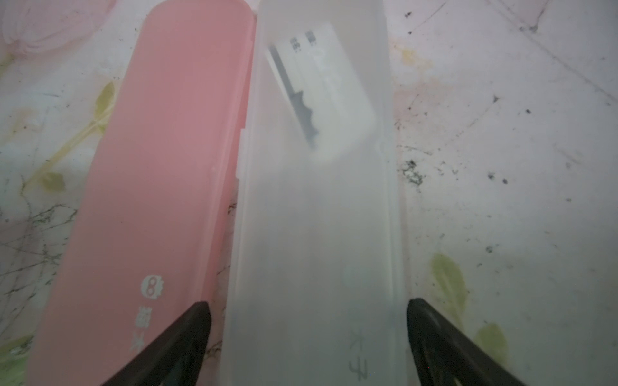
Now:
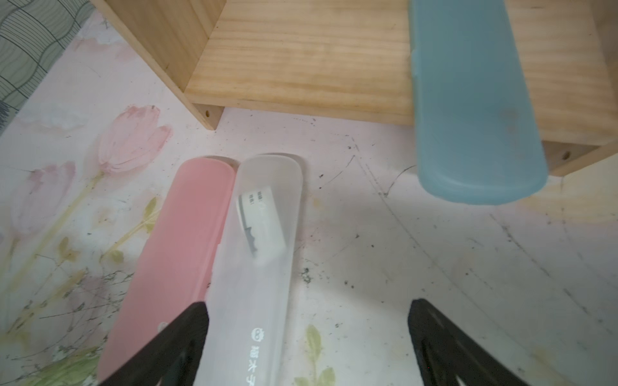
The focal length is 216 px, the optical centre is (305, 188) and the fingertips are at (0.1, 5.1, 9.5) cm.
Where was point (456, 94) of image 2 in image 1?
out of view
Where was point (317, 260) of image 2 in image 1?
[428, 146]
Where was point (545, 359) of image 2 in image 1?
out of view
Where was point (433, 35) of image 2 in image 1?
out of view
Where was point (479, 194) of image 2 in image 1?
out of view
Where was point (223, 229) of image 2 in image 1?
[248, 102]
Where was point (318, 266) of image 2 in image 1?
[432, 156]
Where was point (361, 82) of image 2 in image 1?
out of view
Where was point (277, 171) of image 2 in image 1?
[336, 1]
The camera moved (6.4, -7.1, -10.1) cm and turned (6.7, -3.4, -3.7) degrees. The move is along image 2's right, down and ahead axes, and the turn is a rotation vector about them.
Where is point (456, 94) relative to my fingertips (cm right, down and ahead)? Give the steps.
In image 1: out of view, so can't triangulate
Depth by eye ≈ 16.4 cm
Right of the camera ≈ 11.5 cm
Down from the camera ≈ -6.7 cm
From the fingertips = (right, down, depth) - fingertips = (11.5, -6.7, 16.4) - (0.1, 5.1, 9.5) = (11.4, -11.8, 6.9) cm
Between the fingers? no
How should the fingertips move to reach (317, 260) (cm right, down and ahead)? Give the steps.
In image 1: (428, 146)
Lens distortion: small
Corrected for the turn = (428, 146) rotated by (-6.7, 3.4, 3.7) degrees = (445, 179)
Parallax in x = 445 - 317 = 128 px
Pixels from centre = 445 - 305 = 140 px
Depth = (focal length × move right - pixels from centre × move ahead) / parallax = (216 × 6.4 - 140 × (-10.1)) / 128 = (1382.4 - (-1414)) / 128 = 2796.4 / 128 = 21.8 cm
Right of the camera ≈ 1.2 cm
Down from the camera ≈ 6.8 cm
From the fingertips = (right, down, depth) - fingertips = (1.2, 6.8, 21.8) - (0.1, 5.1, 9.5) = (1.1, 1.7, 12.3) cm
Between the fingers? no
